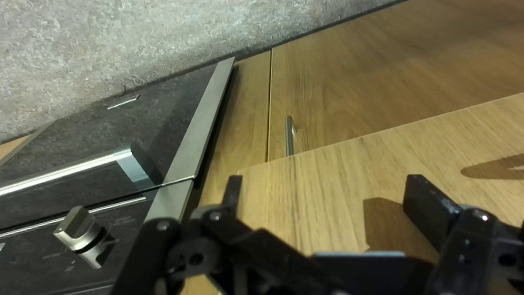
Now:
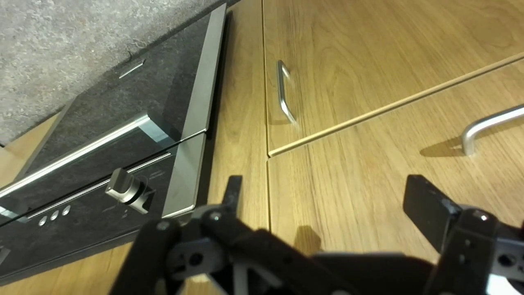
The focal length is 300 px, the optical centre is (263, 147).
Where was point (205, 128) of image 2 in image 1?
[194, 175]
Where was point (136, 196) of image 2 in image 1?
[91, 245]
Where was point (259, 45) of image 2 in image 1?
[264, 100]
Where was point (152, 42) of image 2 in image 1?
[150, 81]
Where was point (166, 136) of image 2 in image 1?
[146, 177]
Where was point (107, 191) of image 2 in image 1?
[56, 233]
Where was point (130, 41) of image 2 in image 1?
[128, 77]
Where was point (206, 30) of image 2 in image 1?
[210, 79]
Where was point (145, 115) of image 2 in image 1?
[128, 149]
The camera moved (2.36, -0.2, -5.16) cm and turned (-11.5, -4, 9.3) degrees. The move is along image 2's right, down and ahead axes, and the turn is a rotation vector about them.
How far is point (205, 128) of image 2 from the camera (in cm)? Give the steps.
In image 1: (194, 175)
Lens distortion: small
Without the rotation = (194, 175) rotated by (11.5, 4, -9.3) degrees = (216, 124)
Disparity in x = 216 - 205 = 11 px
Pixels from centre = 216 - 263 = -47 px
Depth = (focal length · move right - pixels from centre · move ahead) / disparity = (300 · 2.36 - (-47) · (-5.16)) / 11 = (708 - 242.52) / 11 = 465.48 / 11 = 42.3 cm
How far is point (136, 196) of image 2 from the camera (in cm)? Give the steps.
In image 1: (91, 245)
Lens distortion: small
Without the rotation = (91, 245) rotated by (11.5, 4, -9.3) degrees = (137, 202)
Disparity in y = 202 - 196 = 6 px, too small to triangulate
Depth ≈ 41.4 cm
